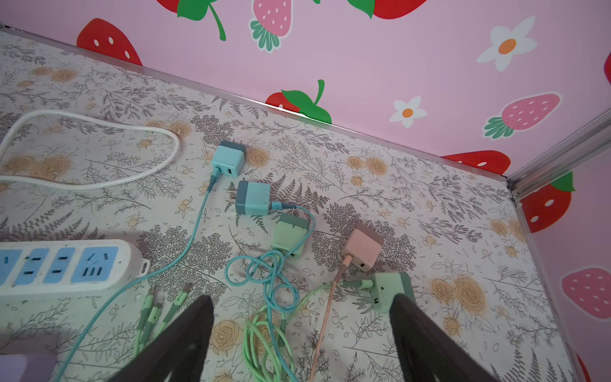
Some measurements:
- Compared with the upright teal charger @ x=228, y=160, is the green charger @ x=290, y=235 farther from the camera? Answer in JSON.
- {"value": false}
- Compared with the spot at x=425, y=269, is the spot at x=350, y=124 farther from the camera? Answer in JSON.
- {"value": true}
- Compared with the spot at x=391, y=102, is the pink charger @ x=362, y=246 farther from the camera? Answer in JSON.
- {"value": false}
